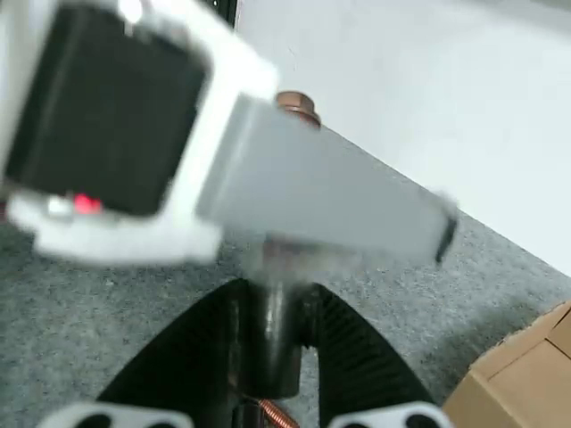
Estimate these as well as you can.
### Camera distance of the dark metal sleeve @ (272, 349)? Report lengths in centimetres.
11.5 cm

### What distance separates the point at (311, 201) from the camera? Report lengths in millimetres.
76 mm

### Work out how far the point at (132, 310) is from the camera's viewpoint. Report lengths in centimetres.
27.5 cm

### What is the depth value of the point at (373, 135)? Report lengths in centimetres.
55.7 cm

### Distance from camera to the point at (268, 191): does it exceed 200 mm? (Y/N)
N

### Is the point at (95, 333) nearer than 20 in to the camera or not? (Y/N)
Y

